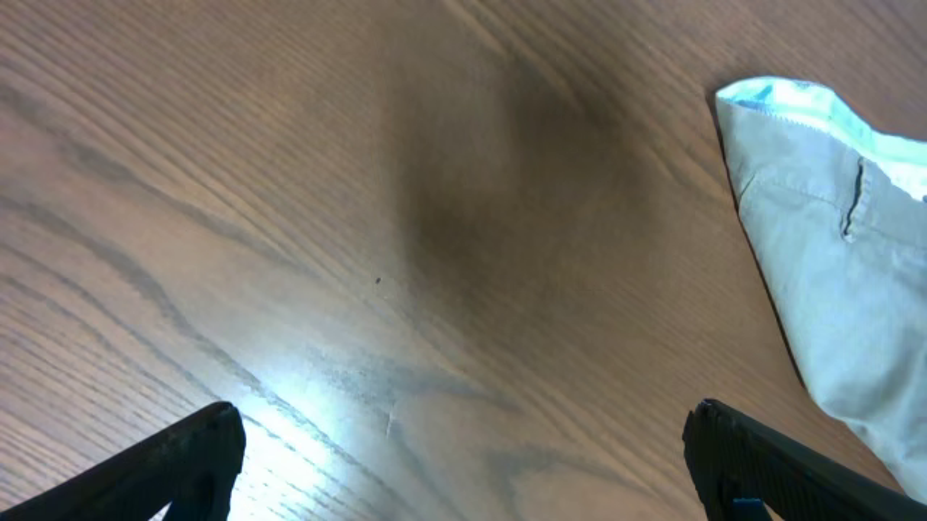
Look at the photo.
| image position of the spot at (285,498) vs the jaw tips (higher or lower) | Lower. |
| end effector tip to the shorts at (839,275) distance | 348 millimeters. |
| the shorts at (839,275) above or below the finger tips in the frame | Above. |
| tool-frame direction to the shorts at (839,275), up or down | Down. |
